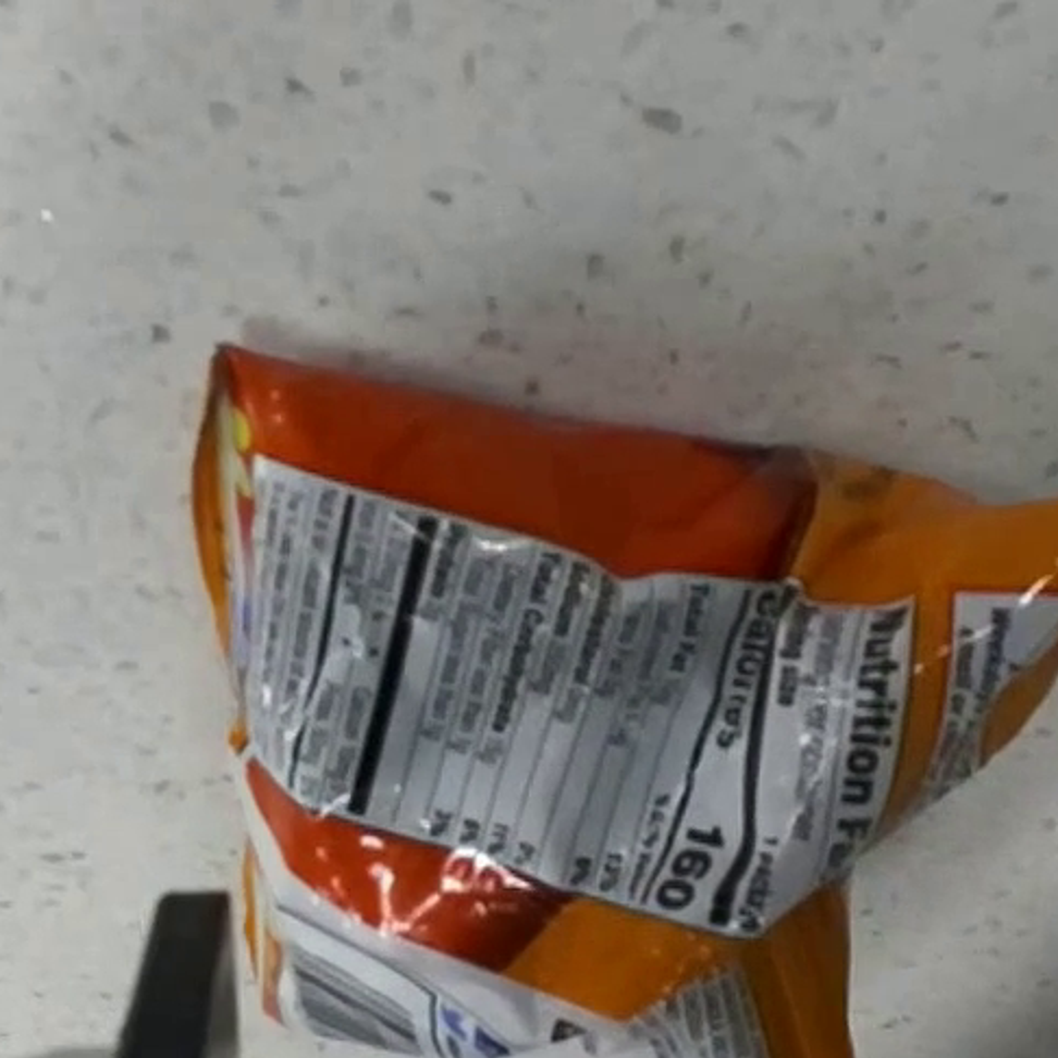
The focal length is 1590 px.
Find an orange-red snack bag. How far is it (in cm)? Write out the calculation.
Position in the image: (625, 656)
Edge pixels: (610, 1038), (699, 438)
Size in the image = √((699 - 610)² + (1038 - 438)²) = 607 px
Physical size ≈ 7.6 cm
Depth = focal length × physical size / size in the image = 1590 × 7.6 / 607 = 19.9 cm
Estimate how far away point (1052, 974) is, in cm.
29.7
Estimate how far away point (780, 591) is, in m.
0.18
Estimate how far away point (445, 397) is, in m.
0.20
